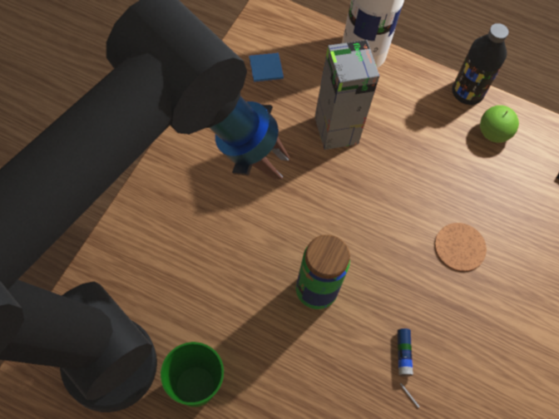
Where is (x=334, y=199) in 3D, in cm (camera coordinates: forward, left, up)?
(118.9, -9.4, 1.8)

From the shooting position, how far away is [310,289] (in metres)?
1.03

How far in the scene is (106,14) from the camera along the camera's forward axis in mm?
2329

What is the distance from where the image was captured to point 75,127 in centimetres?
64.4

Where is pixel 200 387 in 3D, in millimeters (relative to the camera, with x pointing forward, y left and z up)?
(1036, 116, -263)

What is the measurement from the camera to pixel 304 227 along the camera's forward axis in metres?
1.16

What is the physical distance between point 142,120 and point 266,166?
25.3 cm

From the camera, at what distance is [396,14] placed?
119.1cm

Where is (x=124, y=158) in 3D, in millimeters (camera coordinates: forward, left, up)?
(671, 148, 49)

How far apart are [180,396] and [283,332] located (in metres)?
0.18

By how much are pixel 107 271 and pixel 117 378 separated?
24.0 centimetres

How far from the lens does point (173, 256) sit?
112.7cm

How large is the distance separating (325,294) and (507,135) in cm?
45.5

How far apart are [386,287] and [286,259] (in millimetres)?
167

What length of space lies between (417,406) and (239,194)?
1.448 feet

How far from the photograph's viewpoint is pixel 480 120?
4.086 feet

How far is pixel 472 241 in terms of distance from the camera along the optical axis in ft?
3.82

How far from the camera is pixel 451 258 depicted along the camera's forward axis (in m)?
1.15
